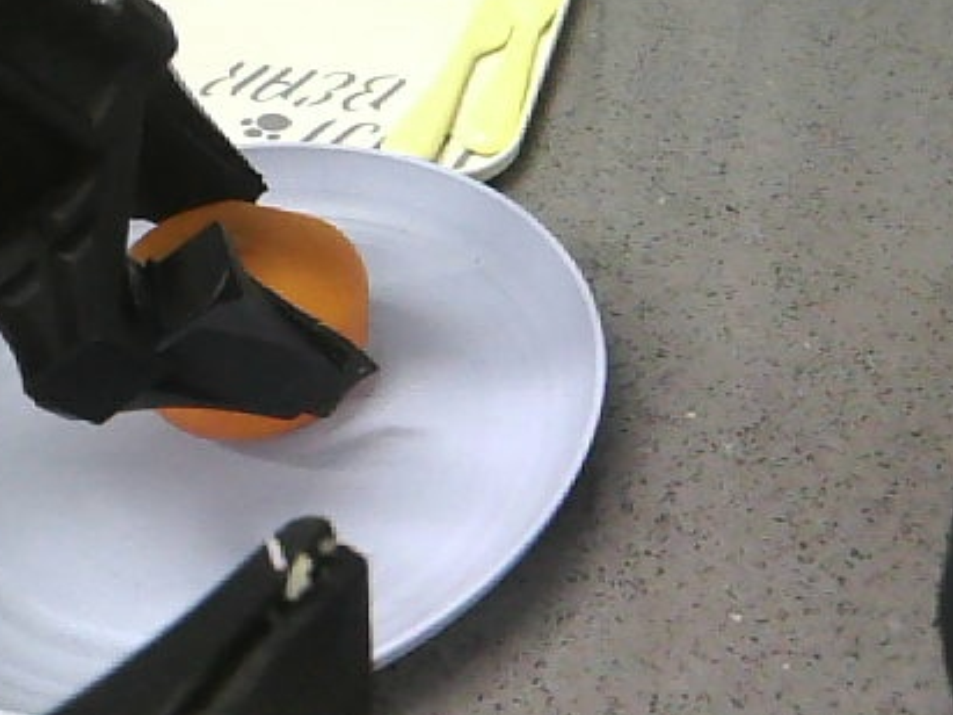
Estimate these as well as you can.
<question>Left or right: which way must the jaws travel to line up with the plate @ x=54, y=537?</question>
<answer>left</answer>
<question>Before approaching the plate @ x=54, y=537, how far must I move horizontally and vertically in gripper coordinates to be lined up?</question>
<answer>16.7 centimeters left, then 11.3 centimeters down.</answer>
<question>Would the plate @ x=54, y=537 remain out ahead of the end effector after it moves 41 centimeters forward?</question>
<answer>No.</answer>
